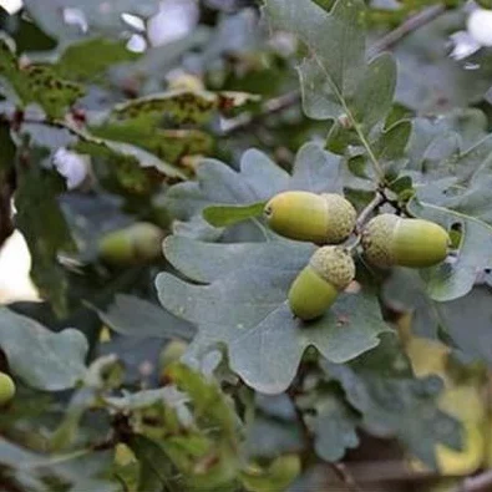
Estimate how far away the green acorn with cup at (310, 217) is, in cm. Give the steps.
Endpoints: (264, 214), (356, 221)
True span ≈ 2.6 cm
Apparent span = √((356 − 264)² + (221 − 214)²) = 92 px
Focal length ≈ 1900 px
Depth = focal length × true span / apparent span = 1900 × 2.6 / 92 = 53.7 cm
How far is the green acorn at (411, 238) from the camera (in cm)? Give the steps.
Endpoints: (360, 240), (451, 241)
True span ≈ 2.5 cm
Apparent span = √((451 − 360)² + (241 − 240)²) = 91 px
Depth = focal length × true span / apparent span = 1900 × 2.5 / 91 = 52.2 cm
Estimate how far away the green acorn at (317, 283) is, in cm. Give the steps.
Endpoints: (347, 249), (295, 316)
True span ≈ 2.4 cm
Apparent span = √((347 − 295)² + (316 − 249)²) = 85 px
Depth = focal length × true span / apparent span = 1900 × 2.4 / 85 = 53.6 cm
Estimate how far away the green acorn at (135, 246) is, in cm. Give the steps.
Endpoints: (98, 249), (163, 238)
True span ≈ 2.8 cm
Apparent span = √((163 − 98)² + (249 − 238)²) = 66 px
Depth = focal length × true span / apparent span = 1900 × 2.8 / 66 = 80.6 cm
